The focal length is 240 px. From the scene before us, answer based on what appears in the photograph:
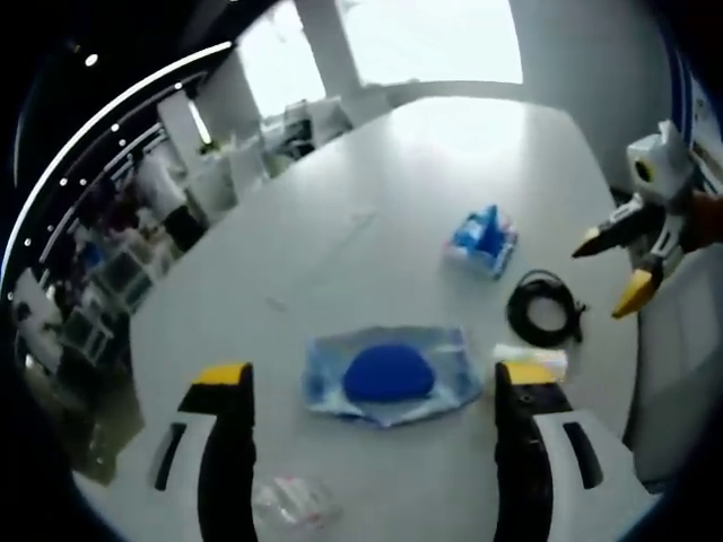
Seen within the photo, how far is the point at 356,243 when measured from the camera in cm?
46.8

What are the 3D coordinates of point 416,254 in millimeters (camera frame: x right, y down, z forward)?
(76, -19, 409)

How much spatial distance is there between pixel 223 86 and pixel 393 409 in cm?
548.8

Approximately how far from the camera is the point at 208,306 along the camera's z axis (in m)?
0.446

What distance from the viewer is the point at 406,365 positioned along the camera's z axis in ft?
0.874

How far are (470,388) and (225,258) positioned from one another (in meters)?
0.629

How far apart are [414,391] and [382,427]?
0.058m

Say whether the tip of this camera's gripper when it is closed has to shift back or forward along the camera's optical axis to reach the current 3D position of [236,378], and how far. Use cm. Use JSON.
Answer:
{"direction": "back", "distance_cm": 3.9}

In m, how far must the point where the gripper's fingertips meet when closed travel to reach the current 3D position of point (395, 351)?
0.169

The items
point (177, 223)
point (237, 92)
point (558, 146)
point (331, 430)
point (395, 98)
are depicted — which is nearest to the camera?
point (331, 430)

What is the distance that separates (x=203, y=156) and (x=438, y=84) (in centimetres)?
298.4

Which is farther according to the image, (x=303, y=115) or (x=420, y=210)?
(x=303, y=115)

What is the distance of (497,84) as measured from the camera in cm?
144.3

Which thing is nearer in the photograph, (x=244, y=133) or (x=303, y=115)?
(x=303, y=115)

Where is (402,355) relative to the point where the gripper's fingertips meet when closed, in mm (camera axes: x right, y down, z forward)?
(40, 58, 152)

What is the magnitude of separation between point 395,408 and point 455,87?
8.019 feet

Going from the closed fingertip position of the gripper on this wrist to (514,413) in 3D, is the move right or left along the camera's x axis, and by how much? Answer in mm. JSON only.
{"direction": "right", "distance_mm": 55}

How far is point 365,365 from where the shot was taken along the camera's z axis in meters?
0.277

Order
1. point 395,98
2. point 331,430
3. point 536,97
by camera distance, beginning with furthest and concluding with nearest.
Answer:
point 395,98, point 536,97, point 331,430

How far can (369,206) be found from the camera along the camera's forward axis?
551 millimetres

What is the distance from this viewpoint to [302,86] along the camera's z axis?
2.571m

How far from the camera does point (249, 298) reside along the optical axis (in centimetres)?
43.2

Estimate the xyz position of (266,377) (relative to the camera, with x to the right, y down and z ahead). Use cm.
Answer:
(-15.8, 16.6, 30.5)

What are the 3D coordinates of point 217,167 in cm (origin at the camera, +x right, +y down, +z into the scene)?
(-184.8, -117.2, 226.5)

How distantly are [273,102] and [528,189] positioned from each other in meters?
4.049

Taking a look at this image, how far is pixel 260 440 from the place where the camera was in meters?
0.235

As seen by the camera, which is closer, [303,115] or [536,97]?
[536,97]
